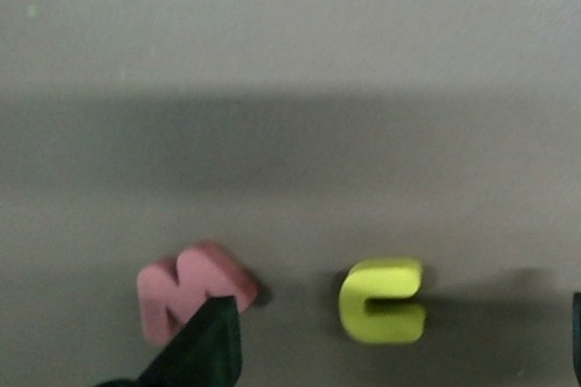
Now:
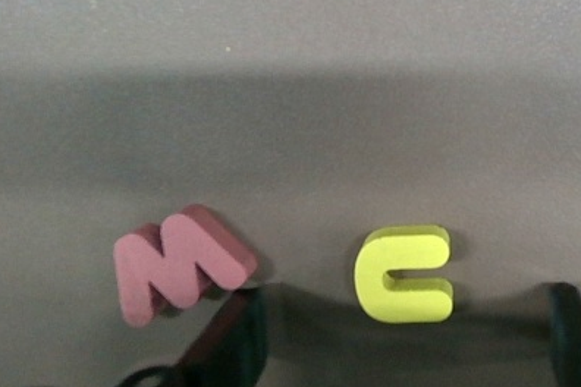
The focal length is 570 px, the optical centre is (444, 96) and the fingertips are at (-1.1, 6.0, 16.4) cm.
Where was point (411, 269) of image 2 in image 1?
[388, 298]
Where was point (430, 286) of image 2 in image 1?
[405, 312]
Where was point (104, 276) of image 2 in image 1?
[127, 292]
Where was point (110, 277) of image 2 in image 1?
[133, 298]
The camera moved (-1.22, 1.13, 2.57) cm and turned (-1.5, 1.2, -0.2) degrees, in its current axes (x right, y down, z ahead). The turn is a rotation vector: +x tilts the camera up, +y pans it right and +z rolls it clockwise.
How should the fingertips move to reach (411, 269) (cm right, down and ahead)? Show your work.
Match in image 1: (388, 298)
Lens distortion: small
With the camera's turn undone = (388, 298) rotated by (1.5, -1.2, 0.2) degrees = (376, 282)
Parallax in x = 376 - 411 = -35 px
Pixels from centre = 376 - 444 = -68 px
Depth = (focal length * move right - pixels from centre * move ahead) / parallax = (570 * (-1.22) - (-68) * 2.57) / (-35) = (-695.4 - (-174.76)) / (-35) = -520.64 / (-35) = 14.9 cm
Right of the camera = (x - centre x) * depth / focal length = (411 - 444) * 14.9 / 570 = -0.9 cm
Down from the camera = (y - centre y) * depth / focal length = (269 - 96) * 14.9 / 570 = 4.5 cm
From the fingertips = (right, down, depth) - fingertips = (-0.9, 4.5, 14.9) - (-1.1, 6.0, 16.4) = (0.2, -1.5, -1.5) cm
Between the fingers? maybe
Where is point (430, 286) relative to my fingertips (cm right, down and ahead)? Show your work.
Match in image 1: (405, 312)
Lens distortion: small
With the camera's turn undone = (405, 312) rotated by (1.5, -1.2, 0.2) degrees = (393, 295)
Parallax in x = 393 - 430 = -37 px
Pixels from centre = 393 - 444 = -51 px
Depth = (focal length * move right - pixels from centre * move ahead) / parallax = (570 * (-1.22) - (-51) * 2.57) / (-37) = (-695.4 - (-131.07)) / (-37) = -564.33 / (-37) = 15.3 cm
Right of the camera = (x - centre x) * depth / focal length = (430 - 444) * 15.3 / 570 = -0.4 cm
Down from the camera = (y - centre y) * depth / focal length = (286 - 96) * 15.3 / 570 = 5.1 cm
From the fingertips = (right, down, depth) - fingertips = (-0.4, 5.1, 15.3) - (-1.1, 6.0, 16.4) = (0.7, -0.9, -1.1) cm
Between the fingers? yes
